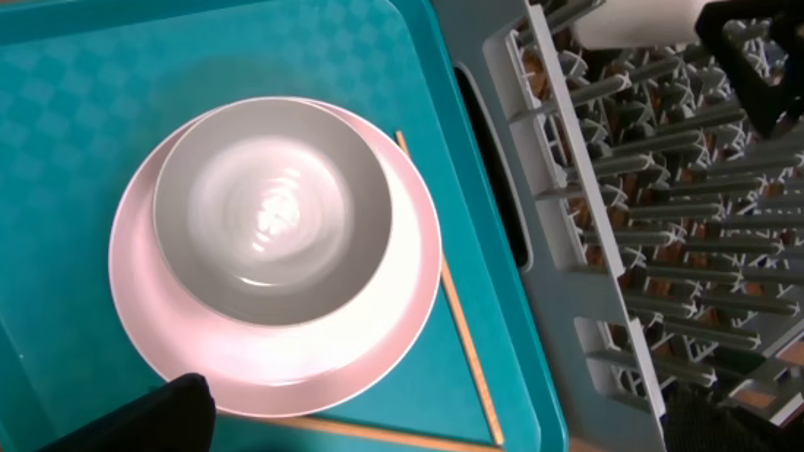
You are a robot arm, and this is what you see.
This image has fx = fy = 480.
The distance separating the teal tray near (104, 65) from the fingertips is 28 centimeters.
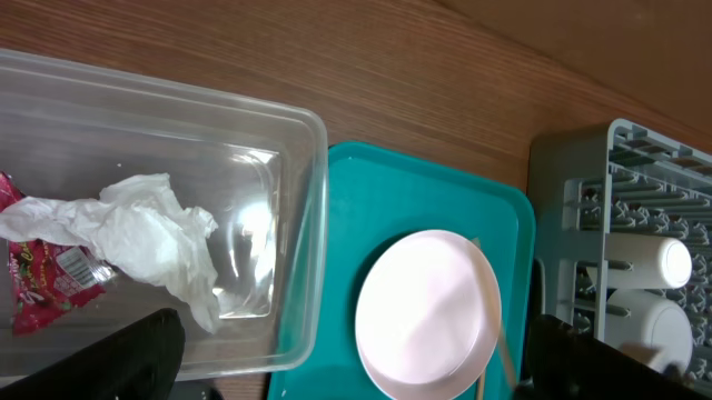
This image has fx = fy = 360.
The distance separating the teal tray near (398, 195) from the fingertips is 32 centimeters.
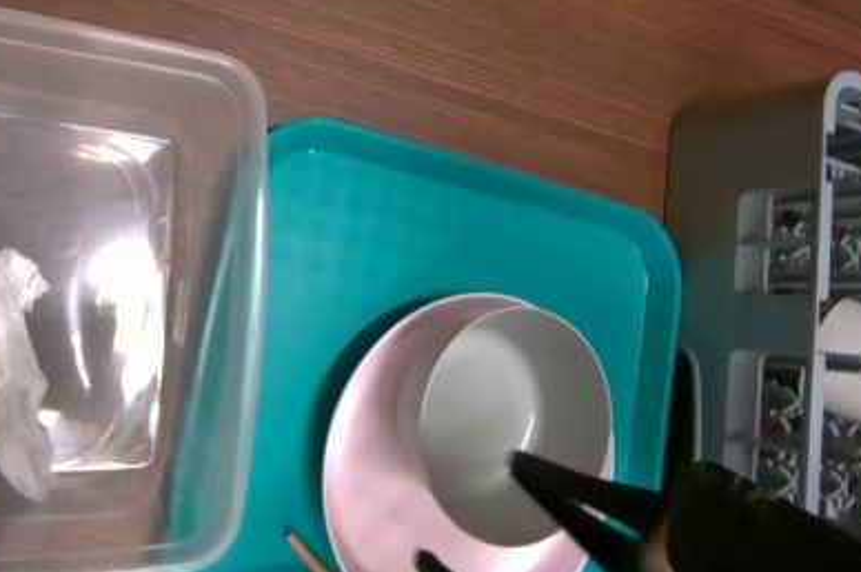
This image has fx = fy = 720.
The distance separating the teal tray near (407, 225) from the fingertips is 32 centimeters.
